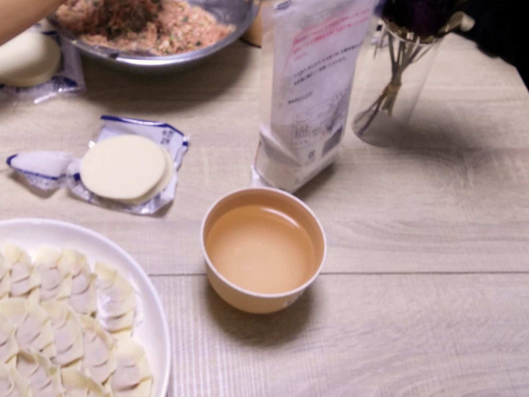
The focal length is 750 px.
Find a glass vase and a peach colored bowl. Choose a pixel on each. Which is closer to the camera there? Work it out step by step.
Glass vase: at (393, 85), depth ≈ 78.3 cm
Peach colored bowl: at (283, 206), depth ≈ 70.5 cm
Depths: 70.5 < 78.3
Answer: peach colored bowl
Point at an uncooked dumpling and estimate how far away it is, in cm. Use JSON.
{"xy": [131, 381], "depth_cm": 62.7}
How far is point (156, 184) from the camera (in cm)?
75.7
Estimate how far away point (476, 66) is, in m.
0.891
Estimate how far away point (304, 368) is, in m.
0.664
